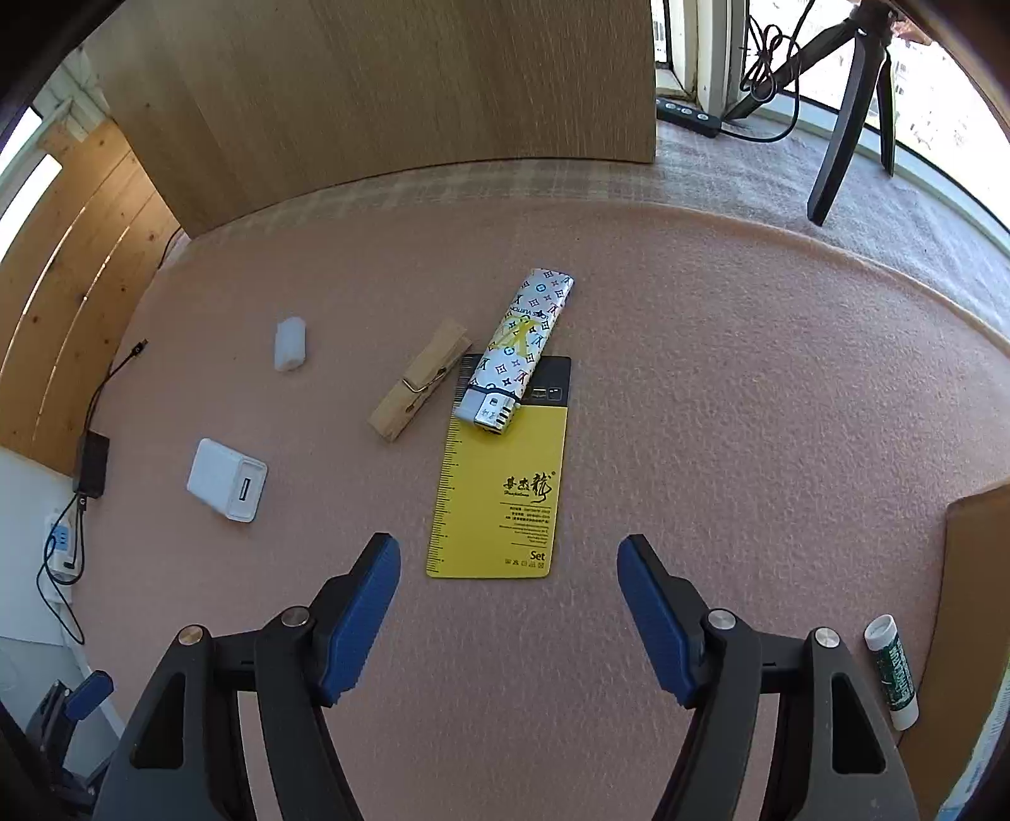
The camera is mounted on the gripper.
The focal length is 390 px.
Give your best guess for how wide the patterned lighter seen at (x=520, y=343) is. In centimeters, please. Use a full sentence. In reality, the patterned lighter seen at (x=520, y=343) is 2.3 centimeters wide.
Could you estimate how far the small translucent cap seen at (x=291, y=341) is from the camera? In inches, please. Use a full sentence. The small translucent cap seen at (x=291, y=341) sits 7.7 inches from the camera.
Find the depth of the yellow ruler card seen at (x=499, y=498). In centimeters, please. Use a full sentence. Seen from the camera, the yellow ruler card seen at (x=499, y=498) lies at a depth of 15.3 centimeters.
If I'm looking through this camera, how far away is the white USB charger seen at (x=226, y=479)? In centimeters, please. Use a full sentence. The distance from the camera to the white USB charger seen at (x=226, y=479) is 16.5 centimeters.
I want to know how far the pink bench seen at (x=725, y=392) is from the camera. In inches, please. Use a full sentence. The estimated depth of the pink bench seen at (x=725, y=392) from the camera is 5.7 inches.
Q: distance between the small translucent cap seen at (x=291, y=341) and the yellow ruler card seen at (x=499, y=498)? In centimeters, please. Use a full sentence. Going straight from the small translucent cap seen at (x=291, y=341) to the yellow ruler card seen at (x=499, y=498) covers 15.2 centimeters.
